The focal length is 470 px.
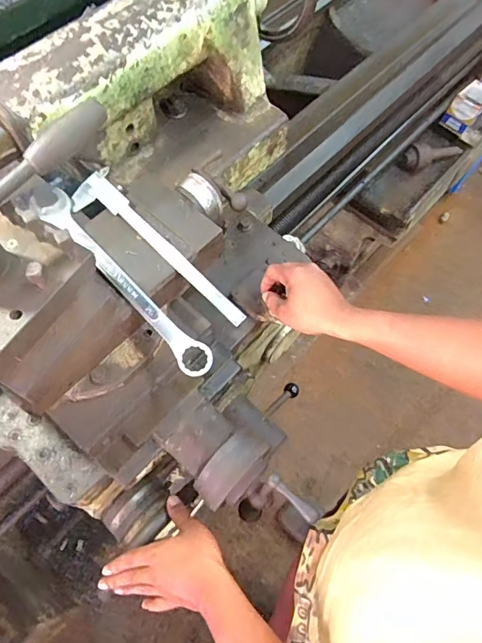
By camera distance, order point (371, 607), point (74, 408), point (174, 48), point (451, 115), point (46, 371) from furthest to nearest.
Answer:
1. point (451, 115)
2. point (174, 48)
3. point (74, 408)
4. point (46, 371)
5. point (371, 607)

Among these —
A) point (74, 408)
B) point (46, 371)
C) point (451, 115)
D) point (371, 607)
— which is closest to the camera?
point (371, 607)

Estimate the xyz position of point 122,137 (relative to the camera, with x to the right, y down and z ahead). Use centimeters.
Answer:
(-17.6, -27.3, 69.4)

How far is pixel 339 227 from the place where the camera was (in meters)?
1.572

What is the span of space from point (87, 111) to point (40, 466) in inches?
16.56

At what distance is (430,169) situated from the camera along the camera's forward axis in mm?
1363

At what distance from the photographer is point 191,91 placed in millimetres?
798

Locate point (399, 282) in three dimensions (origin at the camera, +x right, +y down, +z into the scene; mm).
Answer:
(590, -144, 1735)

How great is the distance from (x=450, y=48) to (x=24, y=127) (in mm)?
960

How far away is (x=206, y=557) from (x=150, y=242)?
0.377m

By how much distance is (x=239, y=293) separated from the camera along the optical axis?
673mm

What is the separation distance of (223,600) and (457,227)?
1734 millimetres

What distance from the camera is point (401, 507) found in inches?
16.99

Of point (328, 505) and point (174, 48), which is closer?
point (174, 48)

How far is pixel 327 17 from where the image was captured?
1160mm

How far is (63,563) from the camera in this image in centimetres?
129.5

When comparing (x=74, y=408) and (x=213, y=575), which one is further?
(x=74, y=408)

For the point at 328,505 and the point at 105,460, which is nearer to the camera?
the point at 105,460

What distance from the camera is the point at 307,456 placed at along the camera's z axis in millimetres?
1481

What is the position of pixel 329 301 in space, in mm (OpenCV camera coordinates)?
(110, -25, 579)

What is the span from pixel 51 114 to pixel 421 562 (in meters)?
0.595

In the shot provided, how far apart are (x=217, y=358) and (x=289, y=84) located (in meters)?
0.747

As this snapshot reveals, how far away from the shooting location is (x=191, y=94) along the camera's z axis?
0.793 m
